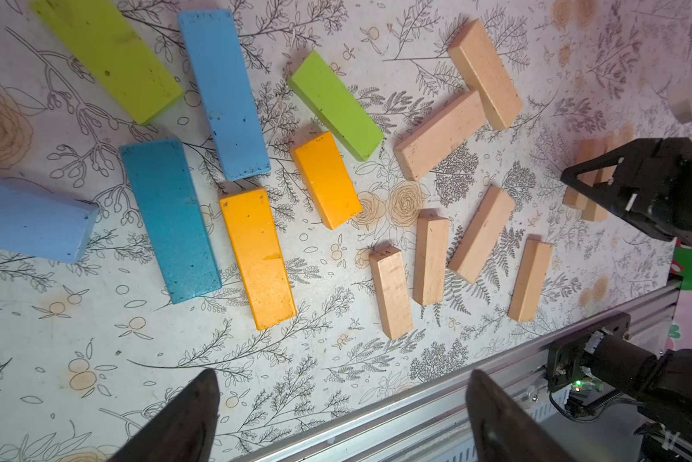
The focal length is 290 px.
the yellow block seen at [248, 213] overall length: 9 cm
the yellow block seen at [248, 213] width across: 3 cm
